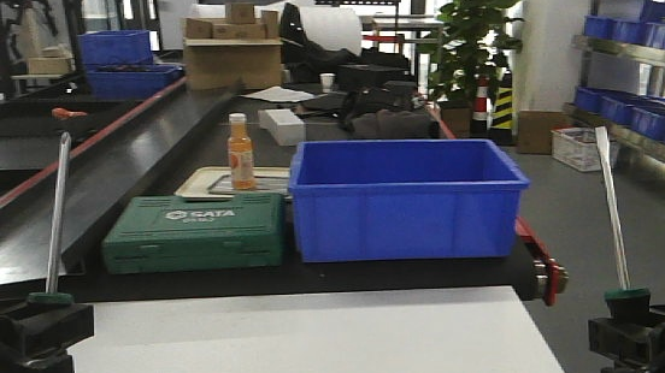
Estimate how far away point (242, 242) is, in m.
1.173
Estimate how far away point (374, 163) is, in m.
1.446
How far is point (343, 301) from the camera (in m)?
1.178
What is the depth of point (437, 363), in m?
0.983
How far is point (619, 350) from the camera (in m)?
0.349
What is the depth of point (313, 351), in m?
1.018
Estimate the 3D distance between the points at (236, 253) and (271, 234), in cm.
7.9
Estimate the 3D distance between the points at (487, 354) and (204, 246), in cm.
58.7
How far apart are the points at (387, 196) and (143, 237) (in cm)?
49.6
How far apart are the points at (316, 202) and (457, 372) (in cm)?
43.8
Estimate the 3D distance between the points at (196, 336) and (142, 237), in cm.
26.7
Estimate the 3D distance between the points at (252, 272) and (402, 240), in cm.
31.3
